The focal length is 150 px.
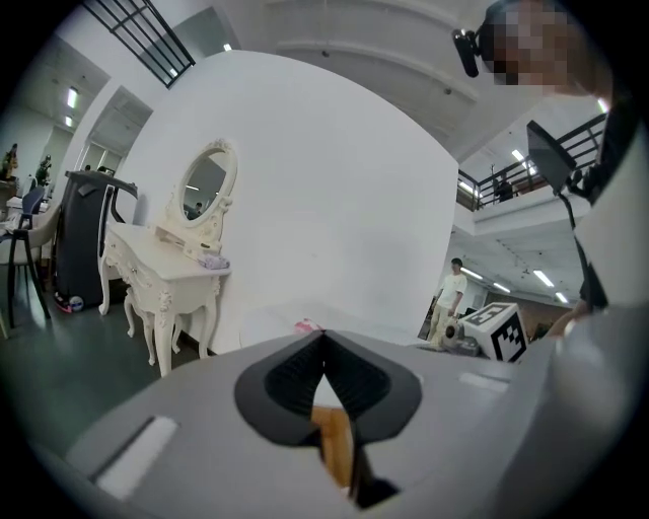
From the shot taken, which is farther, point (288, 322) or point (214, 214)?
point (214, 214)

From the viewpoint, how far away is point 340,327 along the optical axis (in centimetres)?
61.9

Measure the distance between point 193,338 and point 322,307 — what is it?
105.2cm

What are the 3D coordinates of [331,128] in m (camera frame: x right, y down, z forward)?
(0.057, -0.876, 0.838)

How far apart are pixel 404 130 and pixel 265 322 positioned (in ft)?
4.622

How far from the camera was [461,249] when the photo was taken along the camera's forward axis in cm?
353.8

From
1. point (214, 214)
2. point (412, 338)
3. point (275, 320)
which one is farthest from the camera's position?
point (214, 214)

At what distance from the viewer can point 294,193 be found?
2.770 ft

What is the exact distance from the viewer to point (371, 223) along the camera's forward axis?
2.708 feet

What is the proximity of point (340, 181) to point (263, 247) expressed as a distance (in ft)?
1.931

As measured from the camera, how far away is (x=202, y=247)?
2.386ft

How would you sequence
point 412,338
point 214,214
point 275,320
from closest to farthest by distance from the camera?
point 275,320, point 412,338, point 214,214

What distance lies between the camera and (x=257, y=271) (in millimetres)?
852

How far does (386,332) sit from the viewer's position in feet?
2.354

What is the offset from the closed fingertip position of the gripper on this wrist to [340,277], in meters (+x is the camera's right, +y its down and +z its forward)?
(0.089, 0.045, 0.722)

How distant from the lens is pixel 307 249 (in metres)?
0.840

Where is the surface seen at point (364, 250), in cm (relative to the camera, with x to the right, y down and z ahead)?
(23.1, -4.6, 82.7)

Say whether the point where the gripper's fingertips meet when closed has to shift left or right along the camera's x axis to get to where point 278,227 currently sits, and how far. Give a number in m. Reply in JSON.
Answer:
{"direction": "left", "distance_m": 0.260}

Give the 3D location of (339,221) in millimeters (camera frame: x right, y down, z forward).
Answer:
(92, -210, 833)

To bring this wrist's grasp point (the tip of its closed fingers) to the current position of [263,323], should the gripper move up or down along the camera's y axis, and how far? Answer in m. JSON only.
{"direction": "down", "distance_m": 0.157}

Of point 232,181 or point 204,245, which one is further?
point 232,181

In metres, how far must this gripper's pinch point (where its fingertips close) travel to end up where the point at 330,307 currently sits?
0.756

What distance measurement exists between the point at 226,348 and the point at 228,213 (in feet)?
2.961

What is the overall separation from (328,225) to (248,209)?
0.491 m

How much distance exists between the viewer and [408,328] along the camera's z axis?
0.815 metres

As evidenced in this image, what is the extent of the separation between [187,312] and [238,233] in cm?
52.8

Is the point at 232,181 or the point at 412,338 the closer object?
the point at 412,338
